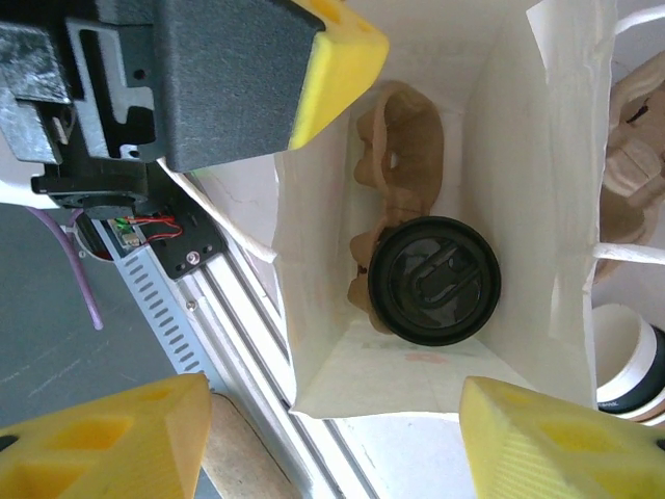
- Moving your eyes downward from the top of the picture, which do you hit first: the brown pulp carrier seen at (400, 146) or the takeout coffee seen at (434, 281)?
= the brown pulp carrier
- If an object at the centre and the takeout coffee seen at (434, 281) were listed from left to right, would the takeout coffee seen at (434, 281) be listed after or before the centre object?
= after
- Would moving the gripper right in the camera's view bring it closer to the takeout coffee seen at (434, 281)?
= yes
